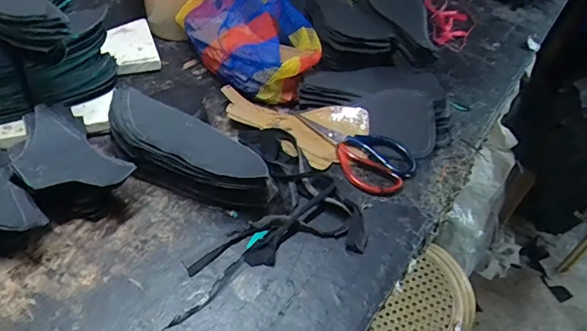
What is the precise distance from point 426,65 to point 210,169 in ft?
1.41

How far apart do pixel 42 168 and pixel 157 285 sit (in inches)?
7.09

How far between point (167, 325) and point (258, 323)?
0.09 meters

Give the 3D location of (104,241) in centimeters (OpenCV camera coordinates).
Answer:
(-21.2, 8.5, 48.9)

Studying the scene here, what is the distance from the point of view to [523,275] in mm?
1431

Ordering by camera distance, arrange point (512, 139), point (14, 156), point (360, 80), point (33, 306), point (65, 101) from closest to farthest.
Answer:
point (33, 306) < point (14, 156) < point (65, 101) < point (360, 80) < point (512, 139)

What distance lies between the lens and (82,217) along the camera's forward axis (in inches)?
19.70

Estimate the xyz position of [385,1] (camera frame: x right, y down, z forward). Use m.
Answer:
(0.166, -0.296, 0.787)

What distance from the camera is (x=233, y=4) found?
2.365ft

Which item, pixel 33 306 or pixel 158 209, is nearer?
pixel 33 306

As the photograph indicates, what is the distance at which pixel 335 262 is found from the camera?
0.50 meters

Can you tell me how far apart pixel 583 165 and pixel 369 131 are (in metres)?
0.78

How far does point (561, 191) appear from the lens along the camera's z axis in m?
1.20

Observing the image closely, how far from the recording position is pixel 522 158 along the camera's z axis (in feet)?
3.86

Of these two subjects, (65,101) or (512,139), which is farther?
(512,139)

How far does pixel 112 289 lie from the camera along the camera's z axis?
0.45 metres

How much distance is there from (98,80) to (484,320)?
1.25 metres

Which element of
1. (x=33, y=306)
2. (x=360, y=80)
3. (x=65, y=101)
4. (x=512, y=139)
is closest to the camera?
(x=33, y=306)

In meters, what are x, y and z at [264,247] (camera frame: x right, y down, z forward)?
(-0.033, 0.092, 0.493)

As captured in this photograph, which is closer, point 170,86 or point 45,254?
point 45,254

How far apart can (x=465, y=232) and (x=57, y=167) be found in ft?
3.41

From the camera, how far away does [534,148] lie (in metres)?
1.17

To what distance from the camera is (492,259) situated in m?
1.42
